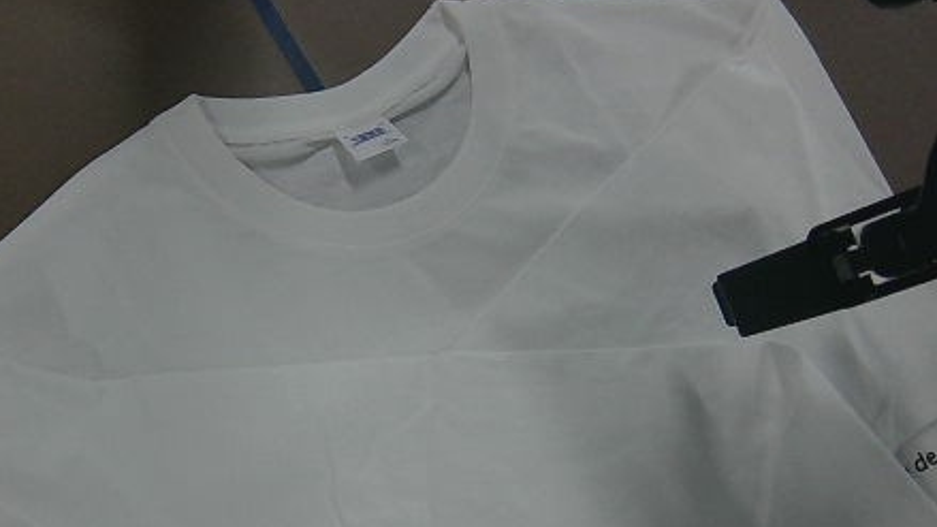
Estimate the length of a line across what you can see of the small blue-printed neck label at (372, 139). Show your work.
Actual size: about 3.1 cm
Opposite edges: (343, 148), (399, 132)
Apparent size = sqrt((399 - 343)^2 + (148 - 132)^2) = 58 px
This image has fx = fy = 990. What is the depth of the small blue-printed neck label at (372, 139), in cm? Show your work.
Distance = focal length * actual size / apparent size = 990 * 3.1 / 58 = 52.9 cm
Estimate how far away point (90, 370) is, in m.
0.447
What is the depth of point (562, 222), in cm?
51.3
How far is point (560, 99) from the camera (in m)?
0.540
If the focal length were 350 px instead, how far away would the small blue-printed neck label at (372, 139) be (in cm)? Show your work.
Distance = focal length * actual size / apparent size = 350 * 3.1 / 58 = 18.7 cm
